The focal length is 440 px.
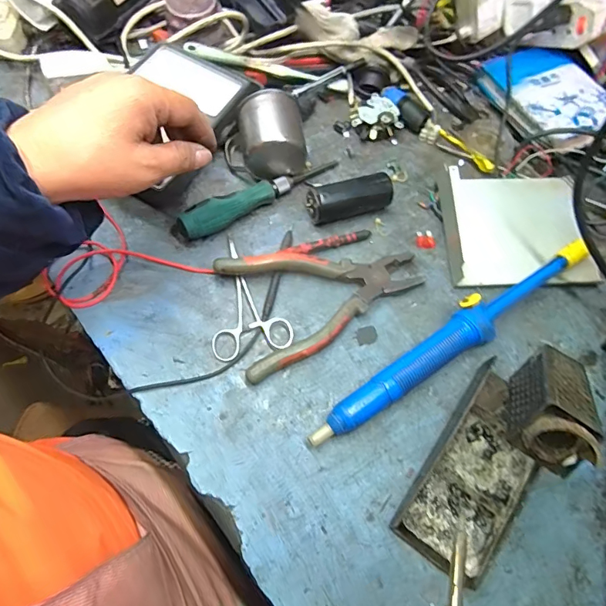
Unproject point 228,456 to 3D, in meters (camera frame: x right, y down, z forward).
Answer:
(-0.059, 0.122, 0.348)

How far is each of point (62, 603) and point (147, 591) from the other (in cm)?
6.8

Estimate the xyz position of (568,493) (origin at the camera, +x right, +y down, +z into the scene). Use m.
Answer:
(0.215, 0.154, 0.356)

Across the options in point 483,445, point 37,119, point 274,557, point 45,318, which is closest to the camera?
point 37,119

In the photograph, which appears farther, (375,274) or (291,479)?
(375,274)

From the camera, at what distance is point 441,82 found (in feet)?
1.835

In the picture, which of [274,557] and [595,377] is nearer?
[274,557]

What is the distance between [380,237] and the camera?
0.453 m

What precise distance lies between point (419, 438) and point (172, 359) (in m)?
0.220

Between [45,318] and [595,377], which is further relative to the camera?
[45,318]

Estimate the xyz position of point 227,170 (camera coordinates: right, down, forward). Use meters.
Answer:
(-0.081, -0.142, 0.471)

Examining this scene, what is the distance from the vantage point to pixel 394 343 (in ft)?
1.324

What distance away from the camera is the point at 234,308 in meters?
0.405

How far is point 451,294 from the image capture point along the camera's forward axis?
43.1cm

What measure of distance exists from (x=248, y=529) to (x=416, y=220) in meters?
0.333

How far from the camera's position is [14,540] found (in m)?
0.196

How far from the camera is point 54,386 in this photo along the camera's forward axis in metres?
1.221

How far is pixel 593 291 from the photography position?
44.5cm

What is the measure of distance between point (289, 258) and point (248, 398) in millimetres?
132

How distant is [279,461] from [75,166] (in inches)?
10.14

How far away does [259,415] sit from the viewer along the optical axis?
1.195 ft

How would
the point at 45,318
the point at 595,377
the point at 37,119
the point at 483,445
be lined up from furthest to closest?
the point at 45,318 → the point at 595,377 → the point at 483,445 → the point at 37,119

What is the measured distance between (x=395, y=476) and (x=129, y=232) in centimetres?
33.2
